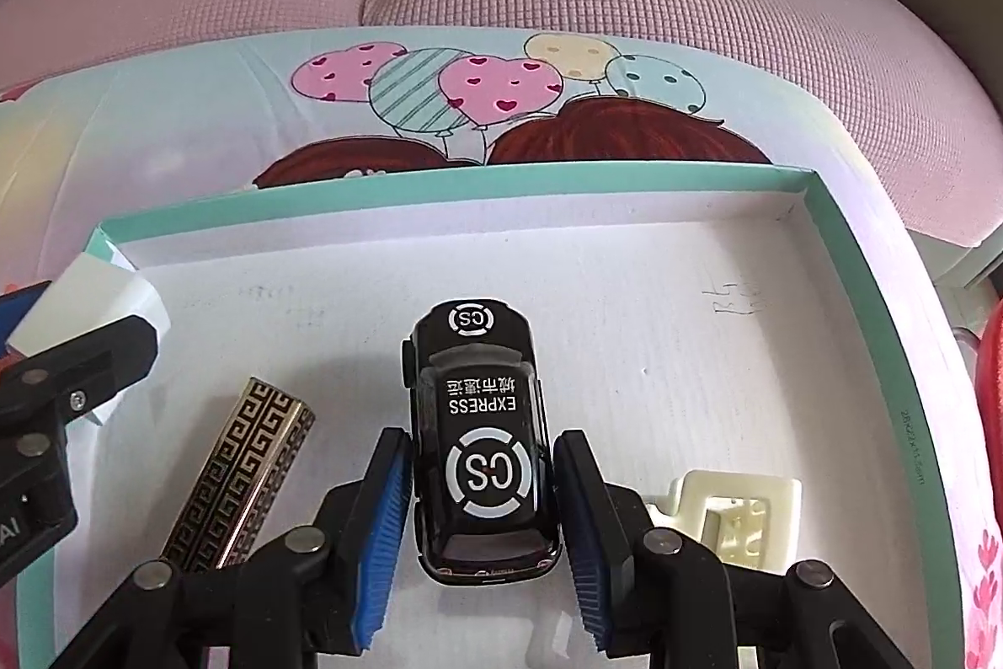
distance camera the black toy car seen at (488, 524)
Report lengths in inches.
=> 3.8in
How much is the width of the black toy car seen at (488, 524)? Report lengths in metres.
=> 0.028m
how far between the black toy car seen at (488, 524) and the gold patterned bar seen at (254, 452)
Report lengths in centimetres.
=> 7.5cm
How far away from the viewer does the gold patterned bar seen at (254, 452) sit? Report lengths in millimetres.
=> 133mm
